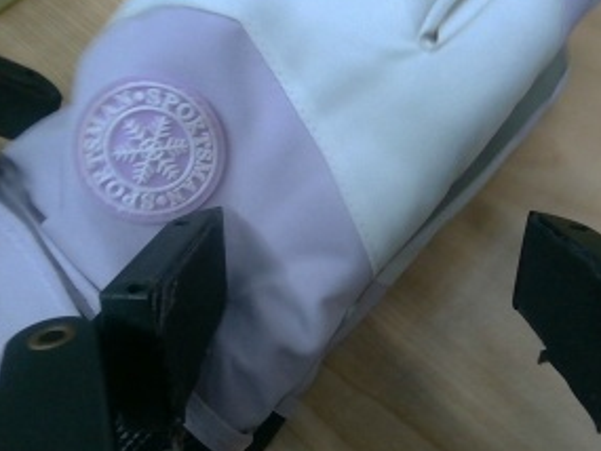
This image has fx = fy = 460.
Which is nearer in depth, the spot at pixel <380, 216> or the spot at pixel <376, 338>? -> the spot at pixel <380, 216>
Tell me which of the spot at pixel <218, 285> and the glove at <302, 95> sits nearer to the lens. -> the spot at pixel <218, 285>
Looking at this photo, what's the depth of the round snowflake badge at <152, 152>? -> 11.1cm
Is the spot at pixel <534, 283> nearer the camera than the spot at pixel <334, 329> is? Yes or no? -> yes
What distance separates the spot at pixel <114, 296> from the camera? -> 6.6cm
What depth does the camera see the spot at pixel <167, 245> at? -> 7.9cm
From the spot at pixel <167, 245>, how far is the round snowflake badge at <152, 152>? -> 4.0cm
